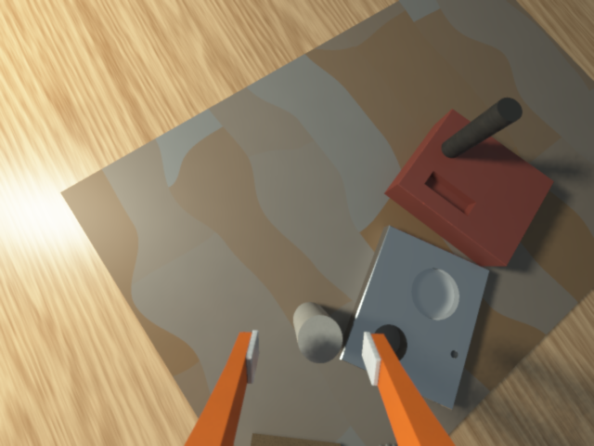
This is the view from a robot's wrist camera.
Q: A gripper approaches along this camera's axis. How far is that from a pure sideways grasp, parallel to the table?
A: 79°.
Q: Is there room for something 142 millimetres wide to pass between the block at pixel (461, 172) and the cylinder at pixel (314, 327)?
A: Nope.
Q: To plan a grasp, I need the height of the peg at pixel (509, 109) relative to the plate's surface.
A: 44 millimetres.
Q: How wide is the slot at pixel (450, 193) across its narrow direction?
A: 13 millimetres.
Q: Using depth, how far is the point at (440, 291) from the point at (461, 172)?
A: 86 millimetres.
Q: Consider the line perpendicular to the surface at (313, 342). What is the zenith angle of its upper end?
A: 0°.
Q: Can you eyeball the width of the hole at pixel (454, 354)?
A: 5 millimetres.
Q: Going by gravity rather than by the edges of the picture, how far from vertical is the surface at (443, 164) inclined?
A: 90°.
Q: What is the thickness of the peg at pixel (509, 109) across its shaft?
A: 14 millimetres.
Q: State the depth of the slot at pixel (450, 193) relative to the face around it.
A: 7 millimetres.
